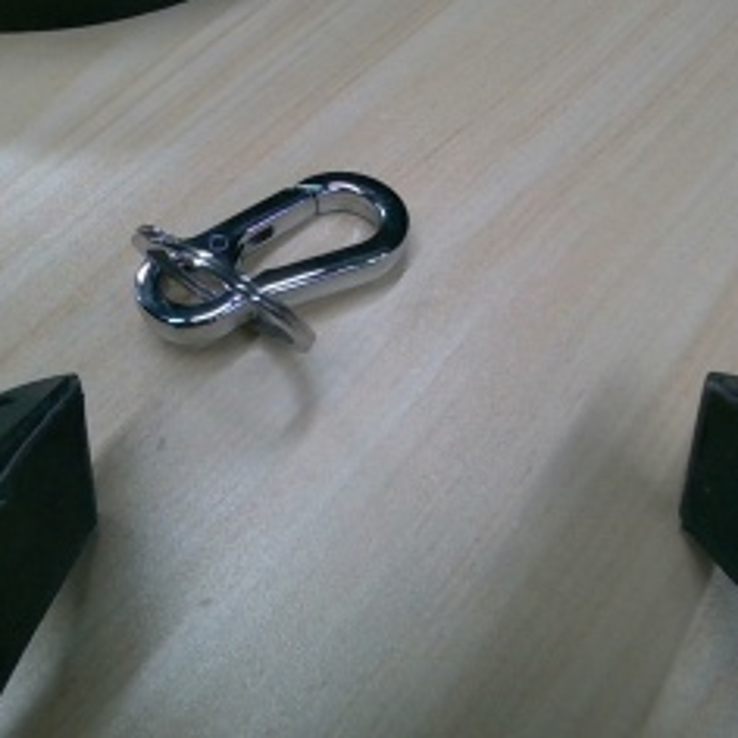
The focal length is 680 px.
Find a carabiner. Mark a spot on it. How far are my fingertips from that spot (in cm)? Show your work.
Where the fingertips would meet: pixel (380, 408), depth ≈ 11.4 cm
Carabiner: pixel (236, 298), depth ≈ 10.7 cm
Forward = object depth − fingertip depth = 10.7 − 11.4 = -0.7 cm
Right of the fingertips ≈ -2.3 cm
Down from the fingertips ≈ -1.8 cm
Total distance = √(forward² + right² + down²) = √((-0.7)² + (-2.3)² + (-1.8)²) = 3.0 cm
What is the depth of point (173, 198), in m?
0.13
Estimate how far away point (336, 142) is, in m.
0.13
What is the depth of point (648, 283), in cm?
11.8
